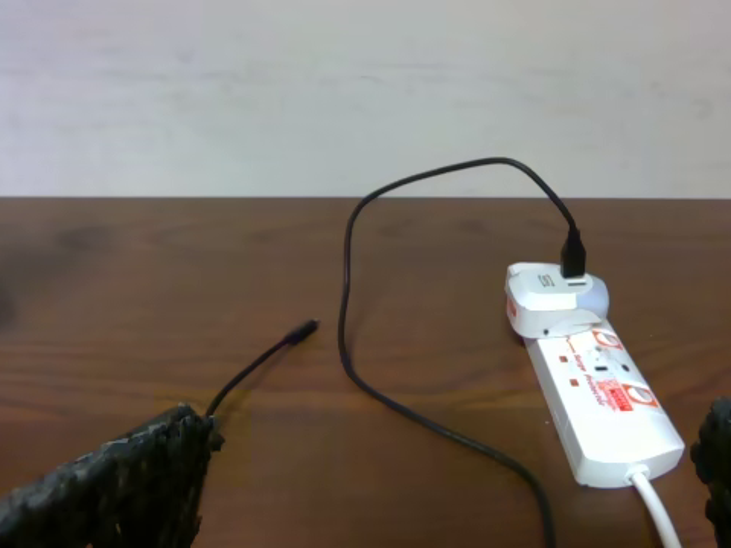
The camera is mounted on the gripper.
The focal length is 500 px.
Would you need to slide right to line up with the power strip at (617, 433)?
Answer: Yes.
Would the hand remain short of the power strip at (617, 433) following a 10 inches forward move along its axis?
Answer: No.
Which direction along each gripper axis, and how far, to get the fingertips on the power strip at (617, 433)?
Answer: Right by 3.8 inches; down by 4.9 inches; forward by 5.5 inches.
